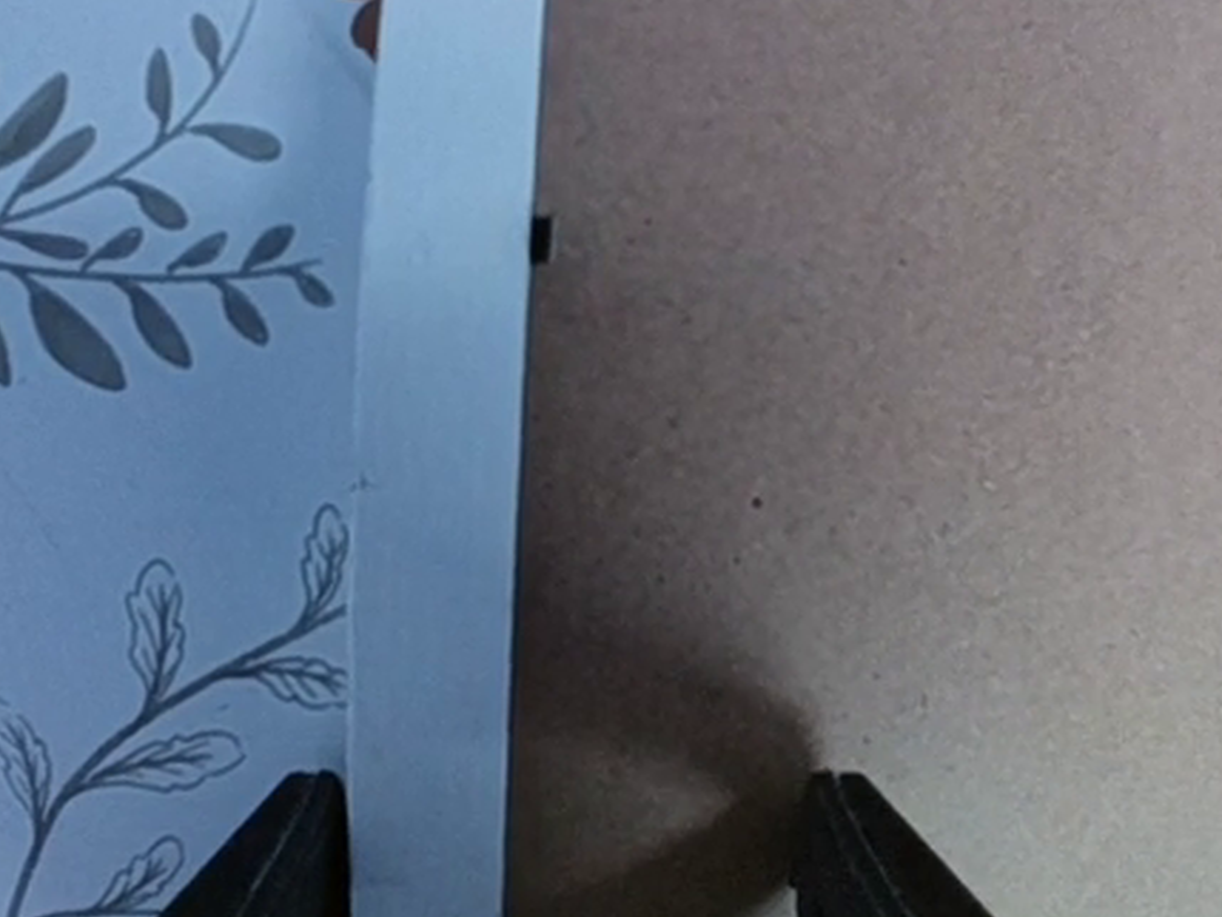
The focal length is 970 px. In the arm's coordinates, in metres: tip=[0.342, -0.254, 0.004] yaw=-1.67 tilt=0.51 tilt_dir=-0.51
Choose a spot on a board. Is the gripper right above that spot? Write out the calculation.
Board: at (1009, 232)
Going straight down, the gripper lands at: (575, 822)
Gap right in the image: about 0.050 m
Gap up in the image: about 0.063 m
Image right, in the arm's axes = (cos(yaw), sin(yaw)) = (cos(-1.67), sin(-1.67)) = (-0.099, -0.995)
Image up, in the arm's axes = (-sin(yaw), cos(yaw)) = (0.995, -0.099)
Move = gap right * image right + gap up * image up = 0.050 * (-0.099, -0.995) + 0.063 * (0.995, -0.099) = (0.058, -0.056) m
Goal = tip + move = (0.342, -0.254) + (0.058, -0.056) = (0.400, -0.310) m
Distance to move = sqrt(0.058^2 + (-0.056)^2) = 0.081 m
Lined up (within 0.02 m)? 0.081 >= 0.02, so no
